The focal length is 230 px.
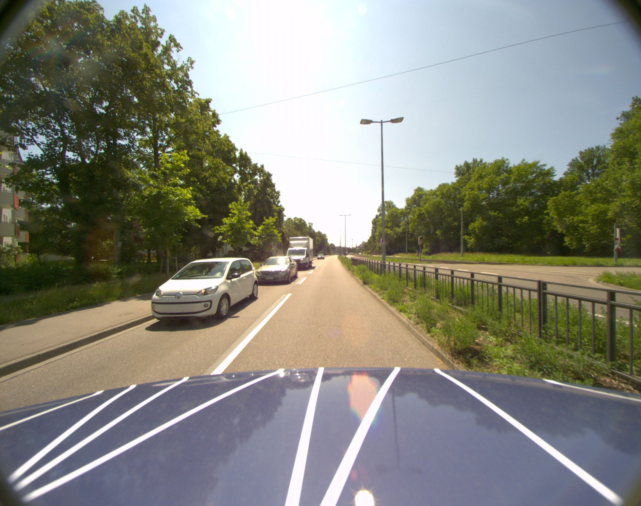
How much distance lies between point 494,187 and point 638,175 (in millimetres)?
26521

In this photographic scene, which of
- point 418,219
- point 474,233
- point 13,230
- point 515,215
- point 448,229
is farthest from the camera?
point 418,219

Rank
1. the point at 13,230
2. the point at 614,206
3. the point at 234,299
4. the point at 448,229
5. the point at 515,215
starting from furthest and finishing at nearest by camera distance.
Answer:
the point at 448,229
the point at 515,215
the point at 614,206
the point at 13,230
the point at 234,299

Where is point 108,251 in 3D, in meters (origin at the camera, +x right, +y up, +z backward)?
(-14.13, 0.26, -14.95)

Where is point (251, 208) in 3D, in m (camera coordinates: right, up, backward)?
(-11.20, 7.53, -36.11)

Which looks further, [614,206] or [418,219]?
[418,219]

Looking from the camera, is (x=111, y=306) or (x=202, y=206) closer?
(x=111, y=306)

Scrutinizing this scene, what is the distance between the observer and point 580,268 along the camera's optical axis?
1842cm

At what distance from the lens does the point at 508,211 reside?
49.1m

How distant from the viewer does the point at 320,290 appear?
9.97 m

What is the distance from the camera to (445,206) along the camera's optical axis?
7235 cm

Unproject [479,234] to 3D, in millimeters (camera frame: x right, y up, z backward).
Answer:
(39873, 5245, -56804)

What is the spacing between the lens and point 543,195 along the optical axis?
54184 millimetres

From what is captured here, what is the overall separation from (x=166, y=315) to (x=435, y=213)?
232ft

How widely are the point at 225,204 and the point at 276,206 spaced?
1694cm

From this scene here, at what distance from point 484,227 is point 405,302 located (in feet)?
184

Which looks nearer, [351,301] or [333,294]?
[351,301]

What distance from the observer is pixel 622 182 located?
2995 centimetres

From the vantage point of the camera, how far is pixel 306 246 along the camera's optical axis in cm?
2304

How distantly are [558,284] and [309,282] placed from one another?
40.9ft

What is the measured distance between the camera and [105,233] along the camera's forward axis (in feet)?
38.3

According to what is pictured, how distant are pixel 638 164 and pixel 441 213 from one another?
35.4m

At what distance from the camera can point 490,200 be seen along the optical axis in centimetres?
5453
